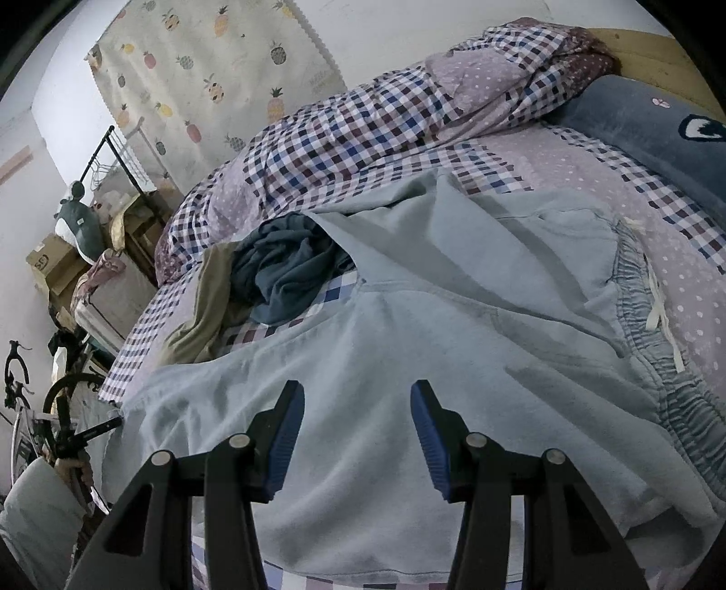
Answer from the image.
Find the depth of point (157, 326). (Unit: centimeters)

Roughly 70.4cm

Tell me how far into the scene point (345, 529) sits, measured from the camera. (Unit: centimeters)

Roughly 17.4cm

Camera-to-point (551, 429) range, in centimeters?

Roughly 14.3cm

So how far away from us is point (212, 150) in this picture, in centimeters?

Roughly 108.8cm

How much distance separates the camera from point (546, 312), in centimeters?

Roughly 21.8cm

